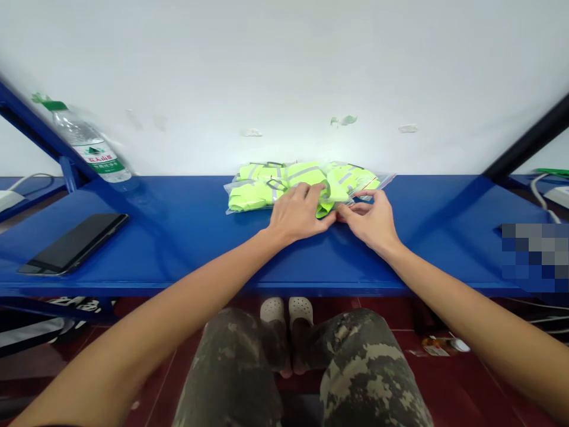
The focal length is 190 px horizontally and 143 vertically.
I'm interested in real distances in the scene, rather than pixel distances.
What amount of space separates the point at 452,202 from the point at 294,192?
58.7cm

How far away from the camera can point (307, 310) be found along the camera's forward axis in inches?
33.47

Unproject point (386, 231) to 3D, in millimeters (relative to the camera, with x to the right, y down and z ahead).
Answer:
(143, 34, 263)

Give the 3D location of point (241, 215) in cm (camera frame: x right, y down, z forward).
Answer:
(-9.5, 0.7, 41.1)

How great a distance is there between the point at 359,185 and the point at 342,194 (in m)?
0.097

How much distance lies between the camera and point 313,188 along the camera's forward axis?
0.973 ft

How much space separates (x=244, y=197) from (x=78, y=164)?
19.53 inches

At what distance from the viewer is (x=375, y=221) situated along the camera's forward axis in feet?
0.892

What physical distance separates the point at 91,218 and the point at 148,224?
0.905 ft

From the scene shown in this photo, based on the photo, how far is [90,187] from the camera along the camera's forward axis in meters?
0.538

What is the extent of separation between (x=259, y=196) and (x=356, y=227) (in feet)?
0.654

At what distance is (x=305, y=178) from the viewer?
0.374 metres

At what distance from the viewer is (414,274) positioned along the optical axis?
0.234 m

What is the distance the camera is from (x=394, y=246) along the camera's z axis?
0.829ft

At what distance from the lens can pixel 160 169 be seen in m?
0.534

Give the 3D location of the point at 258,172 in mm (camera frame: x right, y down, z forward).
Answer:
(-65, -136, 470)

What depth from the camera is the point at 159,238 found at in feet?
2.144

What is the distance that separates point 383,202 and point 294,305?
0.828 meters
